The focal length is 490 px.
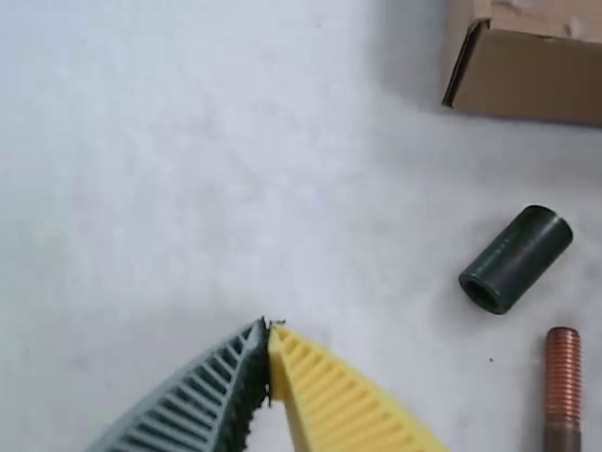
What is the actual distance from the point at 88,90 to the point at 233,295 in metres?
0.110

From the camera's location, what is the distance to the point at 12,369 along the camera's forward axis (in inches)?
6.34

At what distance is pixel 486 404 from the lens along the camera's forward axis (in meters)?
0.148

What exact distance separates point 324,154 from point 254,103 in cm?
3.7

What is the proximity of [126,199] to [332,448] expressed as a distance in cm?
13.0

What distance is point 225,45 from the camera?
0.683 feet

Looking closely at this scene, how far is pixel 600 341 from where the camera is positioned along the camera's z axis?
15.4cm

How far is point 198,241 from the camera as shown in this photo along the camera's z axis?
0.573 ft

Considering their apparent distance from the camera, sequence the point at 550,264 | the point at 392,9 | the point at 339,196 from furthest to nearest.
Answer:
the point at 392,9, the point at 339,196, the point at 550,264

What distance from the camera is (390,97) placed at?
193 mm

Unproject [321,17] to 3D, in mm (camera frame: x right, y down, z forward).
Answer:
(9, -88, 210)

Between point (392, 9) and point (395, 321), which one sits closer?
point (395, 321)

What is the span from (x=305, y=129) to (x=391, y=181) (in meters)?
0.040

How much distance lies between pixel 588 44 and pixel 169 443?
15.1 centimetres

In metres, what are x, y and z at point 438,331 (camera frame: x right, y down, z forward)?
(0.044, 0.034, 0.158)

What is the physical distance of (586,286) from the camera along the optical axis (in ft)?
0.526

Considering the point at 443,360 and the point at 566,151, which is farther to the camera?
the point at 566,151

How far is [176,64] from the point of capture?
206mm

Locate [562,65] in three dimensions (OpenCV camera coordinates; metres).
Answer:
(0.080, -0.049, 0.152)

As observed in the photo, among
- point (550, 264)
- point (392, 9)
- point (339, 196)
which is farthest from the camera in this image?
point (392, 9)

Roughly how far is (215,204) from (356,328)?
2.67 inches

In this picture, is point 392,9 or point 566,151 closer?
point 566,151

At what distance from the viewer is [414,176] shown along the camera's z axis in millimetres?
179
